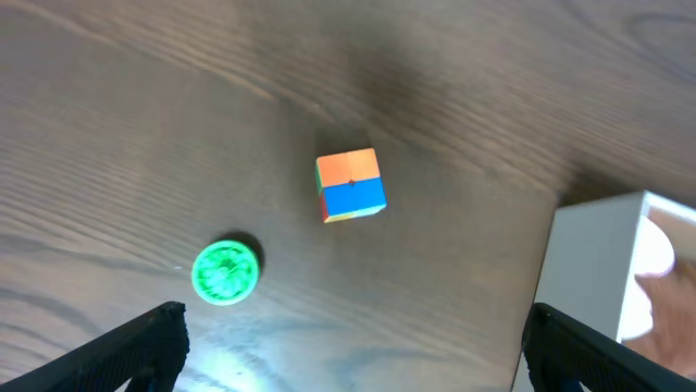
Q: Give the lateral move that would center the gripper on the green round toy at (225, 266). A rough figure will do.
A: It's 4 inches to the left.
Q: Please estimate how far the green round toy at (225, 266) lies ahead of the gripper tips along its pointing axis. A rough figure will do.
A: About 6 inches along the axis.
Q: What's the camera depth reading for the multicoloured cube at (349, 181)? A rough figure will do.
A: 11 inches, roughly.
Q: If the jaws kept going straight ahead, would they pass within 1.1 inches of the multicoloured cube at (349, 181)?
A: No
